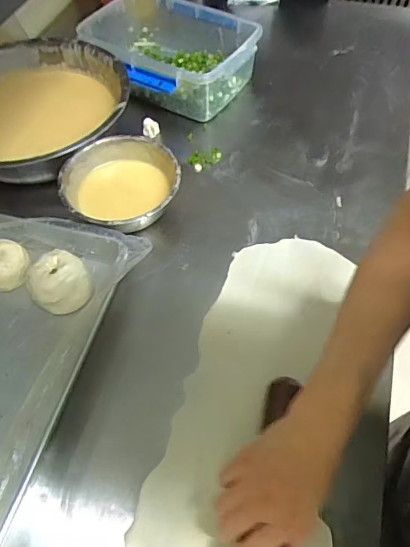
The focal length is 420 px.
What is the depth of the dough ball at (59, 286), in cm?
54.5
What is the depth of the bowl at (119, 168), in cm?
61.8
